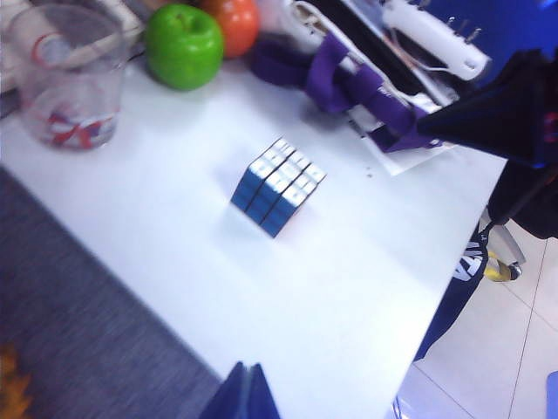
Of the two, the point at <338, 250> and the point at <261, 311>, which one is farther back? Return JSON.
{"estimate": "point at <338, 250>"}
Between the point at <350, 147> and the point at <316, 361>, what's closest to the camera? Return JSON.
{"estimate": "point at <316, 361>"}
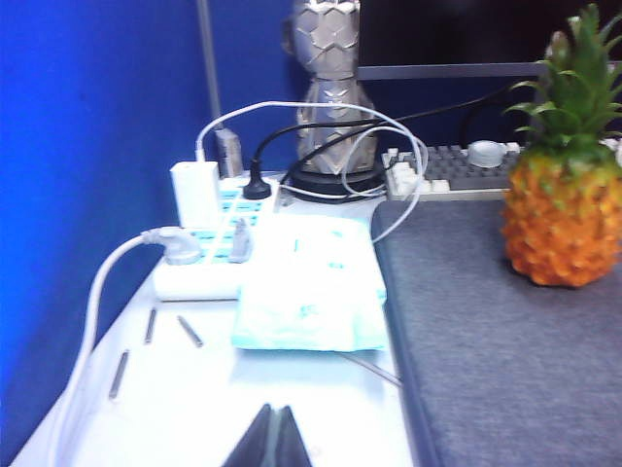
Of the two, the point at <96, 244> and the point at <453, 253>, which one is farther back? Return JSON.
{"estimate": "point at <453, 253>"}
Between the point at <139, 279> and the point at <301, 313>, what's closest to the camera? Return JSON.
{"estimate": "point at <301, 313>"}
